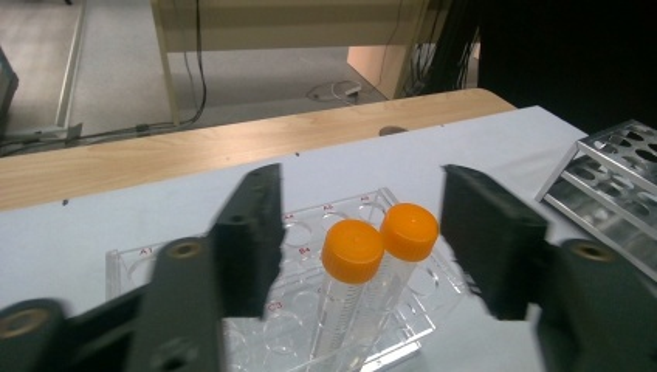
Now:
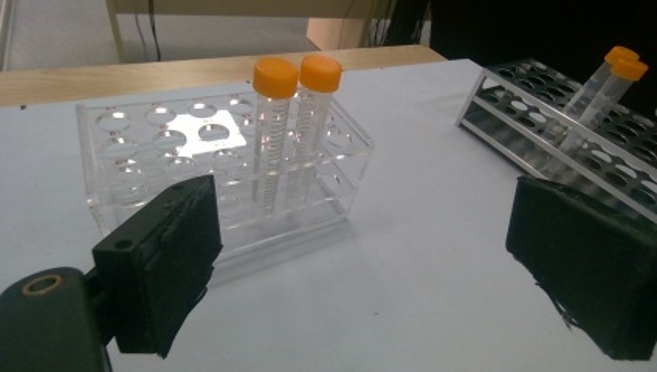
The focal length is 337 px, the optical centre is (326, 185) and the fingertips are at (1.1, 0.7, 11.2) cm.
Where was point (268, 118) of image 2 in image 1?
[337, 303]
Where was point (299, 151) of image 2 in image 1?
[369, 314]
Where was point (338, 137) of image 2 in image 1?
[423, 282]
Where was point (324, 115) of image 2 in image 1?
[405, 282]
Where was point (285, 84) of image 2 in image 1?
[365, 269]
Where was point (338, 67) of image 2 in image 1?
[433, 231]
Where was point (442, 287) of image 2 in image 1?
out of view
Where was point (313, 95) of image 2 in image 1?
[397, 264]
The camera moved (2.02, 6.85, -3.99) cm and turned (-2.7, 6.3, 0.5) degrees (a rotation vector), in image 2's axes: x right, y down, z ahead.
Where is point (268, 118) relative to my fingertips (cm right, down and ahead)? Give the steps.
Match in image 1: (337, 303)
Lens distortion: small
Without the rotation = (337, 303) rotated by (2.7, -6.3, -0.5) degrees = (301, 286)
Shift in y = 286 - 118 = 168 px
Pixels from centre = 286 - 185 = 101 px
Depth = (focal length * move down - pixels from centre * move ahead) / shift = (337 * 6.85 - 101 * (-3.99)) / 168 = (2308.45 - (-402.99)) / 168 = 2711.44 / 168 = 16.1 cm
Right of the camera = (x - centre x) * depth / focal length = (268 - 326) * 16.1 / 337 = -2.8 cm
Down from the camera = (y - centre y) * depth / focal length = (118 - 185) * 16.1 / 337 = -3.2 cm
Offset = (right, down, depth) - fingertips = (-2.8, -3.2, 16.1) - (1.1, 0.7, 11.2) = (-3.9, -3.9, 4.9) cm
Would closing now pinch that exact spot? no
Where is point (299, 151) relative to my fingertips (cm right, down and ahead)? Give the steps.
Match in image 1: (369, 314)
Lens distortion: small
Without the rotation = (369, 314) rotated by (2.7, -6.3, -0.5) degrees = (332, 295)
Shift in y = 295 - 151 = 144 px
Pixels from centre = 295 - 185 = 110 px
Depth = (focal length * move down - pixels from centre * move ahead) / shift = (337 * 6.85 - 110 * (-3.99)) / 144 = (2308.45 - (-438.9)) / 144 = 2747.35 / 144 = 19.1 cm
Right of the camera = (x - centre x) * depth / focal length = (299 - 326) * 19.1 / 337 = -1.5 cm
Down from the camera = (y - centre y) * depth / focal length = (151 - 185) * 19.1 / 337 = -1.9 cm
Offset = (right, down, depth) - fingertips = (-1.5, -1.9, 19.1) - (1.1, 0.7, 11.2) = (-2.6, -2.6, 7.9) cm
Would closing now pinch that exact spot? no
